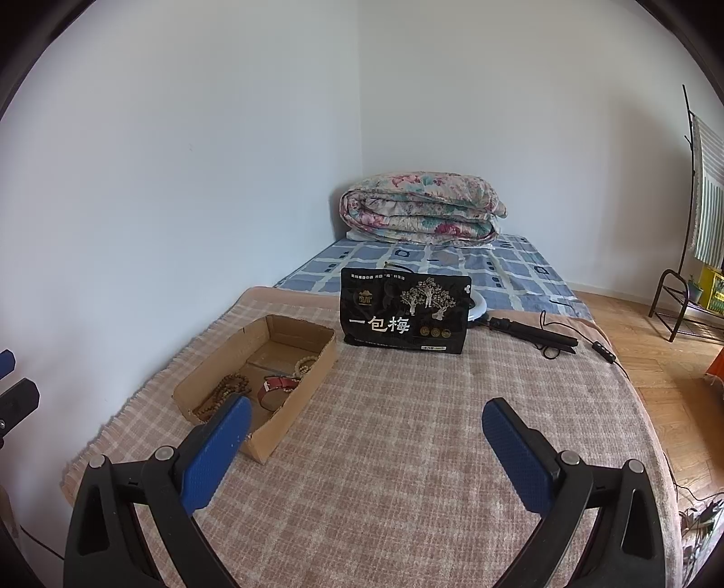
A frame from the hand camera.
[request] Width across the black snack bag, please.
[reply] 14.4 cm.
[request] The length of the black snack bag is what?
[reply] 23.5 cm.
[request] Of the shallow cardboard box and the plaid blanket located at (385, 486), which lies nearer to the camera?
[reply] The plaid blanket.
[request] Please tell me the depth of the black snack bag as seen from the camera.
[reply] 50.7 cm.
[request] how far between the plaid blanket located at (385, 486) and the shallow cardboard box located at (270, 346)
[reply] 35.9 cm.
